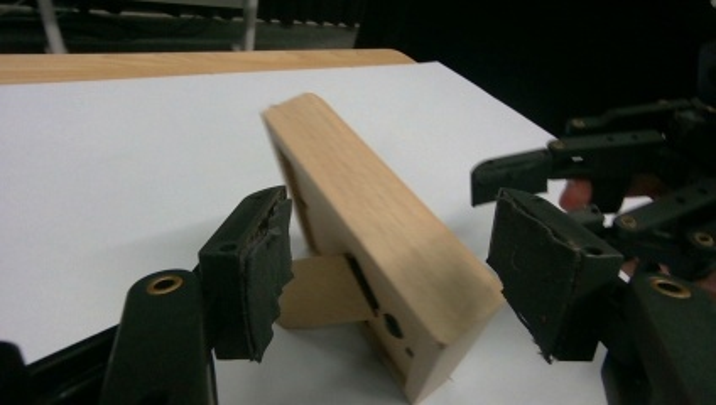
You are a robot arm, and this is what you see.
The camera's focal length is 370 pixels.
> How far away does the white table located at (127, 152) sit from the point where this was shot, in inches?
The white table located at (127, 152) sits about 11.0 in away.
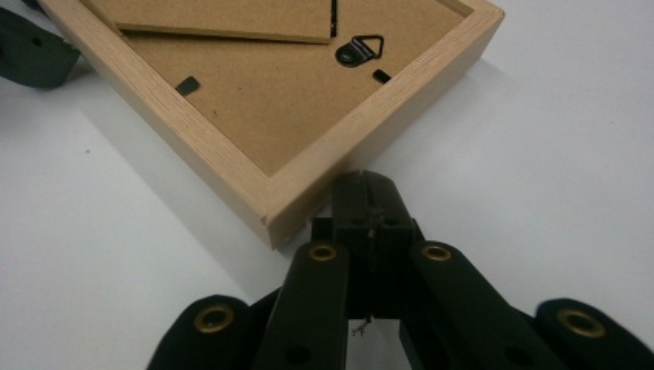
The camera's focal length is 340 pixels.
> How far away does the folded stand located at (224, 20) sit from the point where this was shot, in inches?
The folded stand located at (224, 20) sits about 4.5 in away.
